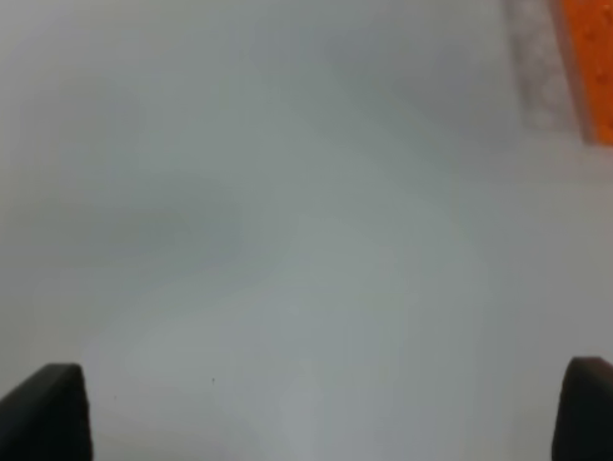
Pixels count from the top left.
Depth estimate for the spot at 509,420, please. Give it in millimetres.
The camera is 356 mm from the spot at 509,420.
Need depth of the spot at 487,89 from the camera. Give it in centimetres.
About 46.2 cm.
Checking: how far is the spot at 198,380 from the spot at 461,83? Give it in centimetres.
It comes to 24.1 cm.
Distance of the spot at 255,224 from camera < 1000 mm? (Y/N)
Y
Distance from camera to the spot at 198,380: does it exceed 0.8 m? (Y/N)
N
